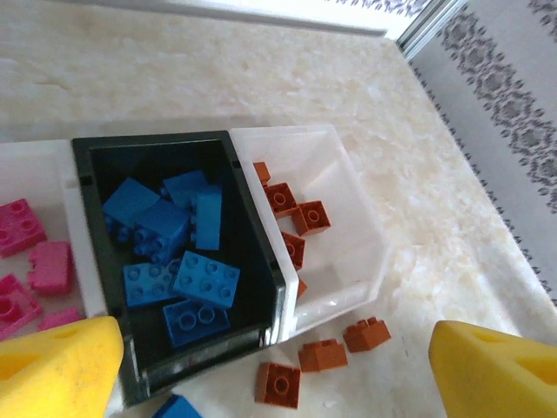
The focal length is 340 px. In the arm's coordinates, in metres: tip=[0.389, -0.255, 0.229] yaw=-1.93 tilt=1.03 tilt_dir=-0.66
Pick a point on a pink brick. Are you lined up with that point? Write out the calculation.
Pink brick: at (50, 276)
Going straight down, the gripper lands at: (161, 372)
Offset right in the image ≈ -0.083 m
Offset up in the image ≈ 0.058 m
Image right, in the arm's axes = (cos(yaw), sin(yaw)) = (cos(-1.93), sin(-1.93)) = (-0.352, -0.936)
Image up, in the arm's axes = (-sin(yaw), cos(yaw)) = (0.936, -0.352)
Move = offset right · image right + offset up · image up = -0.083 · (-0.352, -0.936) + 0.058 · (0.936, -0.352) = (0.084, 0.057) m
Target = tip + move = (0.389, -0.255) + (0.084, 0.057) = (0.473, -0.198) m
Distance to move = √(0.084² + 0.057²) = 0.102 m
Lined up (within 0.02 m)? 0.102 ≥ 0.02, so no
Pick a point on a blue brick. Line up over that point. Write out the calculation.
Blue brick: at (192, 320)
Going straight down, the gripper lands at: (161, 372)
Offset right in the image ≈ 0.021 m
Offset up in the image ≈ 0.041 m
Image right, in the arm's axes = (cos(yaw), sin(yaw)) = (cos(-1.93), sin(-1.93)) = (-0.352, -0.936)
Image up, in the arm's axes = (-sin(yaw), cos(yaw)) = (0.936, -0.352)
Move = offset right · image right + offset up · image up = 0.021 · (-0.352, -0.936) + 0.041 · (0.936, -0.352) = (0.031, -0.034) m
Target = tip + move = (0.389, -0.255) + (0.031, -0.034) = (0.420, -0.289) m
Distance to move = √(0.031² + (-0.034)²) = 0.046 m
Already lined up (within 0.02 m)? 0.046 ≥ 0.02, so no
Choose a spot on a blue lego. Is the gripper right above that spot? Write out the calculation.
Blue lego: at (205, 279)
Going straight down, the gripper lands at: (161, 372)
Offset right in the image ≈ 0.022 m
Offset up in the image ≈ 0.068 m
Image right, in the arm's axes = (cos(yaw), sin(yaw)) = (cos(-1.93), sin(-1.93)) = (-0.352, -0.936)
Image up, in the arm's axes = (-sin(yaw), cos(yaw)) = (0.936, -0.352)
Move = offset right · image right + offset up · image up = 0.022 · (-0.352, -0.936) + 0.068 · (0.936, -0.352) = (0.056, -0.045) m
Target = tip + move = (0.389, -0.255) + (0.056, -0.045) = (0.445, -0.300) m
Distance to move = √(0.056² + (-0.045)²) = 0.072 m
Lined up (within 0.02 m)? 0.072 ≥ 0.02, so no
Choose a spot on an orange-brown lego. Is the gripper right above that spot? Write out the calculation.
Orange-brown lego: at (277, 385)
Going straight down, the gripper lands at: (161, 372)
Offset right in the image ≈ 0.100 m
Offset up in the image ≈ -0.004 m
Image right, in the arm's axes = (cos(yaw), sin(yaw)) = (cos(-1.93), sin(-1.93)) = (-0.352, -0.936)
Image up, in the arm's axes = (-sin(yaw), cos(yaw)) = (0.936, -0.352)
Move = offset right · image right + offset up · image up = 0.100 · (-0.352, -0.936) + (-0.004) · (0.936, -0.352) = (-0.039, -0.092) m
Target = tip + move = (0.389, -0.255) + (-0.039, -0.092) = (0.350, -0.347) m
Distance to move = √((-0.039)² + (-0.092)²) = 0.100 m
Lined up (within 0.02 m)? 0.100 ≥ 0.02, so no
